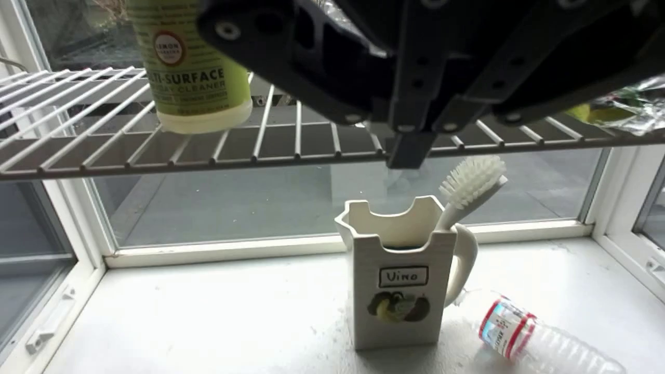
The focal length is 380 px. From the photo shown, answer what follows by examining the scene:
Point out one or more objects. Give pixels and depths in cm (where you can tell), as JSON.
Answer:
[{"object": "water bottle", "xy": [519, 335]}, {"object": "cleaner bottle", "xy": [193, 72]}, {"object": "brush", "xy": [471, 184]}, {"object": "wire shelf", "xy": [296, 159]}, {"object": "jug", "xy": [399, 281], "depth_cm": 49.8}, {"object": "windowsill", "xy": [234, 312]}]

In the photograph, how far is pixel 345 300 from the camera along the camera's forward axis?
663 mm

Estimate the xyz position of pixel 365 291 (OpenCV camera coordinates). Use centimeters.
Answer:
(4.1, 13.6, 50.5)

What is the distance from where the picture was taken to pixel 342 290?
26.84 inches

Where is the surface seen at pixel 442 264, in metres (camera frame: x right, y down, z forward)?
(0.138, 0.096, 0.486)

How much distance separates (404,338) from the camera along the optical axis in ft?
1.828

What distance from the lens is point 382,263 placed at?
483 mm

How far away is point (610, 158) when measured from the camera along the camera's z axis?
71.6 centimetres

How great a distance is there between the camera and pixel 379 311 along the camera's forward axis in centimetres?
52.4

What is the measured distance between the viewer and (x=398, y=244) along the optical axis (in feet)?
1.944

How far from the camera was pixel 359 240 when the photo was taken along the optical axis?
0.465 metres
